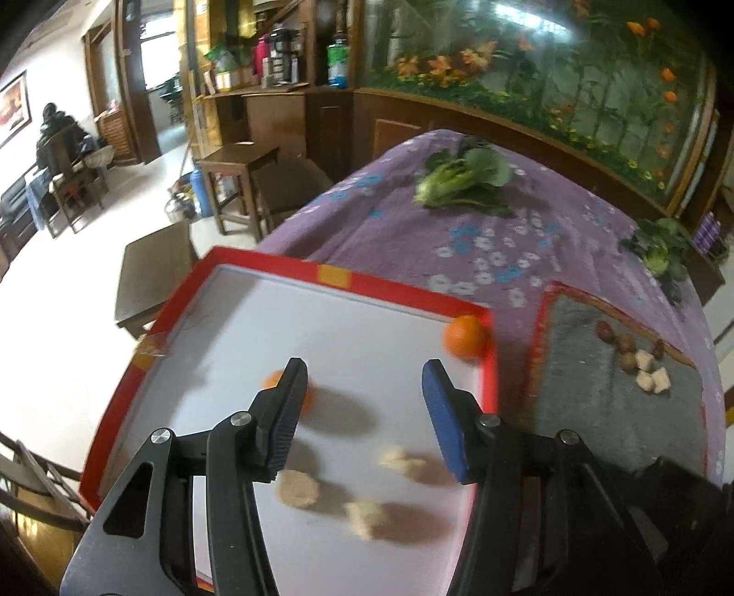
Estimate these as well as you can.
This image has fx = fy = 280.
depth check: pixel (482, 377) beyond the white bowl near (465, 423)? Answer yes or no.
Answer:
not in view
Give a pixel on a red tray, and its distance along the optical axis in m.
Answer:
(402, 290), 0.230 m
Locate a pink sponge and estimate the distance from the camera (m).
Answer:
pink sponge not visible
